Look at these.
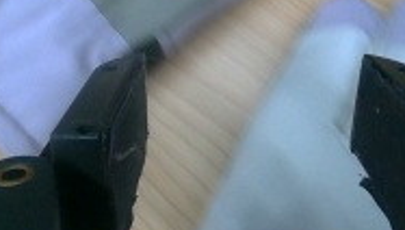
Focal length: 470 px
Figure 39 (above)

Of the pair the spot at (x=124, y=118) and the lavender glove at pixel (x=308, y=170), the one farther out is the lavender glove at pixel (x=308, y=170).
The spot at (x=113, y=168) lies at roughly 76 millimetres from the camera.
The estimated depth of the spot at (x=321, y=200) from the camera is 147 millimetres.
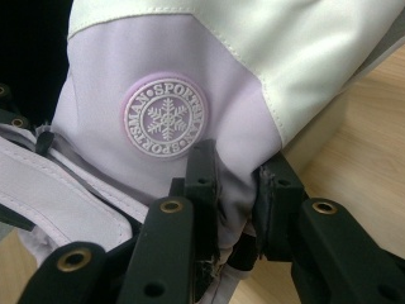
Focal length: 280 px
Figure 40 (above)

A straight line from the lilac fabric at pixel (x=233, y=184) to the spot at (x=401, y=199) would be 224 millimetres long.
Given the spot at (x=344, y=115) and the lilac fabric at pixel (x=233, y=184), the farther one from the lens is the spot at (x=344, y=115).
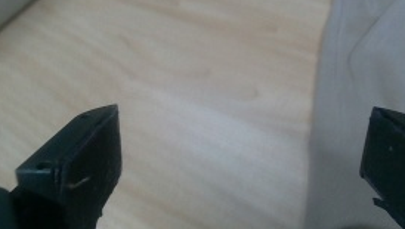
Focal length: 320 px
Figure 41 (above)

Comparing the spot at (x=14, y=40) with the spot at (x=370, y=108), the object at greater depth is the spot at (x=14, y=40).
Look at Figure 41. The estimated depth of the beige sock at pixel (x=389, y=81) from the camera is 197 millimetres.
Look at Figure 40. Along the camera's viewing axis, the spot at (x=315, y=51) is 73 millimetres out.
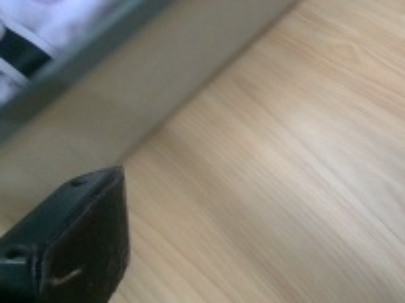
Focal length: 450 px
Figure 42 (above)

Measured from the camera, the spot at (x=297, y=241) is 226 millimetres away.
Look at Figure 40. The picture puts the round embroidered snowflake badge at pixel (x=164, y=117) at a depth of 83 millimetres.
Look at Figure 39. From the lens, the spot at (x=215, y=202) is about 164 millimetres away.
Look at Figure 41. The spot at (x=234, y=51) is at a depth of 254 millimetres.
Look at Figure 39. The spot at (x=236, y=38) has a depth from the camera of 216 millimetres.
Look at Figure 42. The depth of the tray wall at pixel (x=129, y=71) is 240 millimetres.
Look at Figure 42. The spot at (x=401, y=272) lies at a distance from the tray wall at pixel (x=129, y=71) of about 168 millimetres.
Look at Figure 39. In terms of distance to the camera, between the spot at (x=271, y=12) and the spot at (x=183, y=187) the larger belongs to the spot at (x=271, y=12).
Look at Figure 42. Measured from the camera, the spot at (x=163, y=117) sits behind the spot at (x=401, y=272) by 81 millimetres.
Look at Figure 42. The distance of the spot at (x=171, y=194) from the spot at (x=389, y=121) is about 131 millimetres.
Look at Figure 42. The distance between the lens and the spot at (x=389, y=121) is 246 millimetres.
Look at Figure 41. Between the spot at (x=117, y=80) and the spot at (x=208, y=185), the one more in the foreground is the spot at (x=208, y=185).
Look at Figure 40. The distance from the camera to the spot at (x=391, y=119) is 276 millimetres.
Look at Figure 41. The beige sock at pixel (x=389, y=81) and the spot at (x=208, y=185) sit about 129 millimetres from each other.
